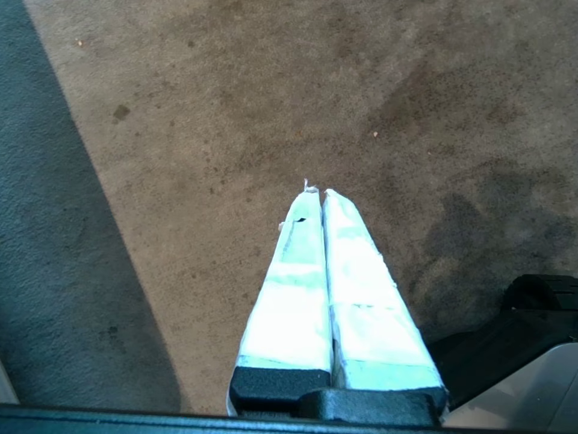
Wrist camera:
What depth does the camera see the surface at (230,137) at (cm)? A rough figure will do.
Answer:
56 cm
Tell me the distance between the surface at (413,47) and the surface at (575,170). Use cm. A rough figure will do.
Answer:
29 cm
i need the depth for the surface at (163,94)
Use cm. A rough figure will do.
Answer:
56 cm
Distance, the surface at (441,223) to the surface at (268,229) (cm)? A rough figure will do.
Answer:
25 cm
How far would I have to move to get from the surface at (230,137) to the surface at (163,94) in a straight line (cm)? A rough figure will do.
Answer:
11 cm
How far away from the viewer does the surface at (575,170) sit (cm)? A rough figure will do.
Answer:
56 cm
